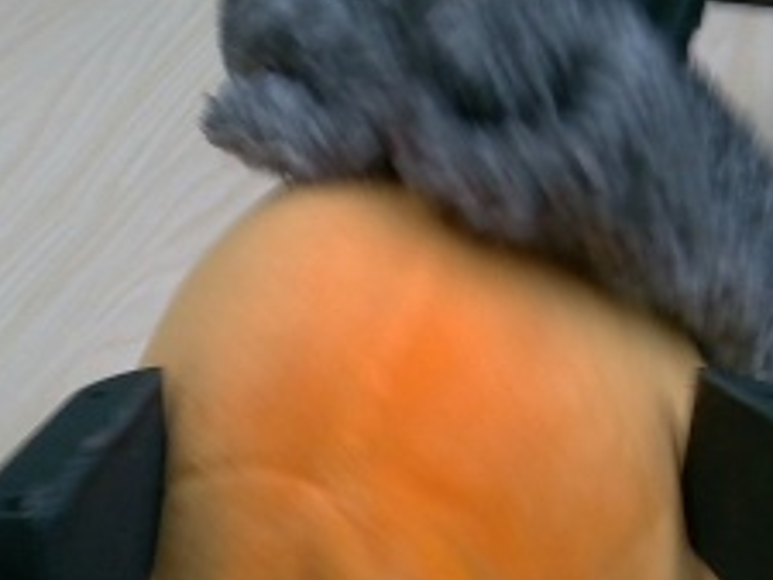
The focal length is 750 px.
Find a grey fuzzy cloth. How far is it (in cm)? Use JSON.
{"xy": [444, 73], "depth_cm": 10.3}
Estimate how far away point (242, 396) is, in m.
0.09
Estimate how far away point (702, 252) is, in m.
0.11
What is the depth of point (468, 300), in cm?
10.7
